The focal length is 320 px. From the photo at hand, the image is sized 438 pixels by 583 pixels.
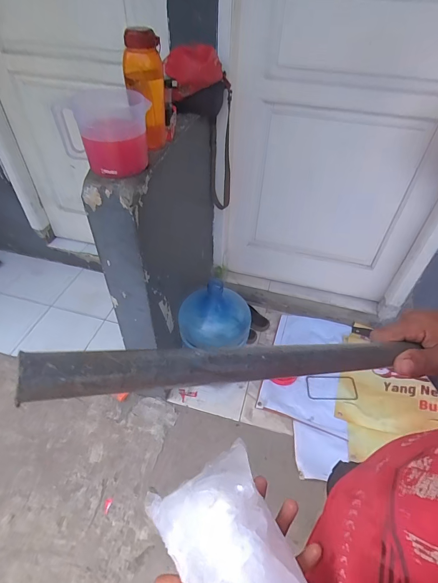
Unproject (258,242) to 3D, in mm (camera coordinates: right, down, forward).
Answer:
(193, -240, 1604)

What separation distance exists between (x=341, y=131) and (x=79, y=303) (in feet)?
4.847

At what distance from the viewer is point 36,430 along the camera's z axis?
4.454ft

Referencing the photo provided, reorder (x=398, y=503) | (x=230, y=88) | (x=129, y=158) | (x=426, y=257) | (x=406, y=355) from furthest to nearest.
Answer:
(x=426, y=257), (x=230, y=88), (x=129, y=158), (x=406, y=355), (x=398, y=503)

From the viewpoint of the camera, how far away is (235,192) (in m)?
1.458

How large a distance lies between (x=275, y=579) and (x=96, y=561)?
3.741 ft

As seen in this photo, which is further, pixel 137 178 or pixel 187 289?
pixel 187 289

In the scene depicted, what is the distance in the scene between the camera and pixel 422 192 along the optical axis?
1.209 m

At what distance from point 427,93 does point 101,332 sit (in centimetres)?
160.6

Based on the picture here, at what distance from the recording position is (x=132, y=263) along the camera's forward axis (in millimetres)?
833

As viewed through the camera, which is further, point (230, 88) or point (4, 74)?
point (4, 74)

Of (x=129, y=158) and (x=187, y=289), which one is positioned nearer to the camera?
(x=129, y=158)

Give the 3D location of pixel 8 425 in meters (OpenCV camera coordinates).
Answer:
(-0.885, 0.563, 1.362)

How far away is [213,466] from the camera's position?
0.396m

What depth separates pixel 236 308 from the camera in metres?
1.232

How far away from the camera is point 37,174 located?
5.350 ft

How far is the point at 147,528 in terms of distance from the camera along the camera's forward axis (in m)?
1.165

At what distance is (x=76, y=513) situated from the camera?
117.9 cm

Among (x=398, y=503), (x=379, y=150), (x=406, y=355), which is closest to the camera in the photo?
(x=398, y=503)

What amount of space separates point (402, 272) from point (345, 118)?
702 millimetres

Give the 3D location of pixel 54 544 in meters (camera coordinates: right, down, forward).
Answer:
(-0.565, 0.874, 1.118)

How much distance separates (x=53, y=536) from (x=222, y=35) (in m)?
1.794

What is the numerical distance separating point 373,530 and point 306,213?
1348 mm
